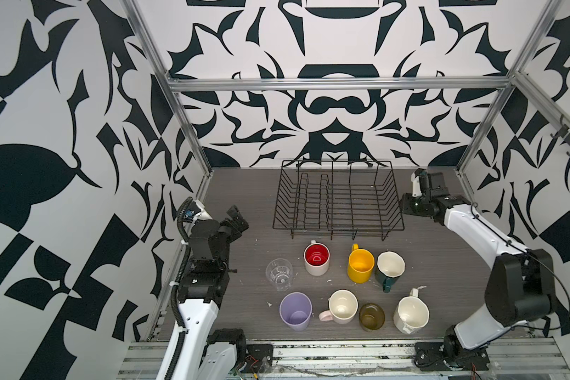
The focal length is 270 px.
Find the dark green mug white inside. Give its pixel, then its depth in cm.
(389, 264), 85.9 cm
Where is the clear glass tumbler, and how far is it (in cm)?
(279, 273), 91.0 cm
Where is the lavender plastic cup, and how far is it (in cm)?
(295, 307), 72.9 cm
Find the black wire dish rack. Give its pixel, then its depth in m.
(331, 196), 1.103 m
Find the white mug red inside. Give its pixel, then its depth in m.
(316, 255), 0.937 m
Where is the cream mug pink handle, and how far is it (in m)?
(343, 304), 0.838 m
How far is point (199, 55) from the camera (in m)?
0.892
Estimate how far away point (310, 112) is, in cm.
106.7
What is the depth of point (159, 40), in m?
0.858
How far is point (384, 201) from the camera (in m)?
1.083
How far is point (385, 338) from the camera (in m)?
0.790
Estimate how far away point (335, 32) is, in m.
0.841
